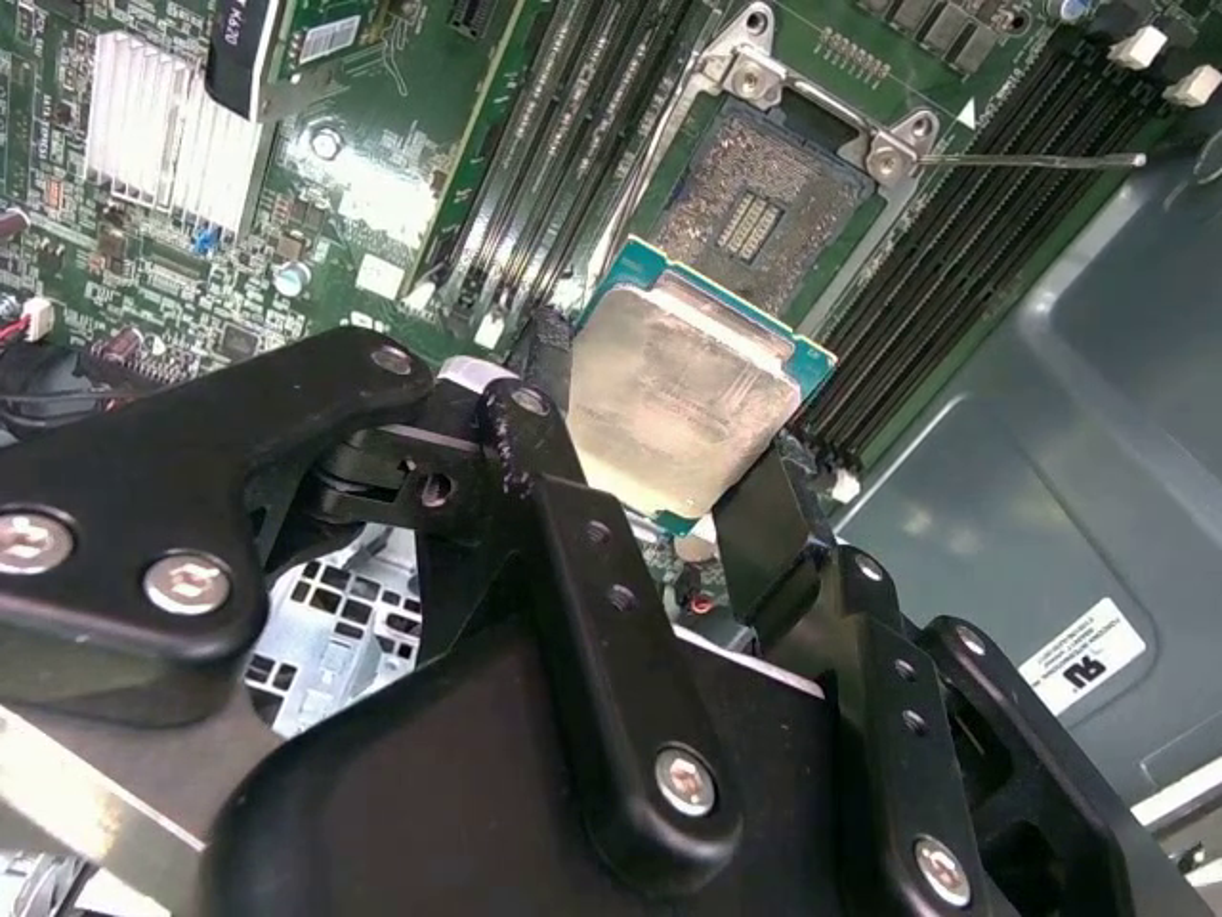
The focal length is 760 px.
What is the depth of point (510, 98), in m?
0.201
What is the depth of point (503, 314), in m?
0.237
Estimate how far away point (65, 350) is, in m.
0.258
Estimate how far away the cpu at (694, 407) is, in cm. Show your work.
Physical size: about 4.3 cm
Edges: (575, 336), (765, 450)
Size in pixels = sqrt((765 - 575)^2 + (450 - 336)^2) = 222 px
Depth = focal length * physical size / size in pixels = 760 * 4.3 / 222 = 14.7 cm
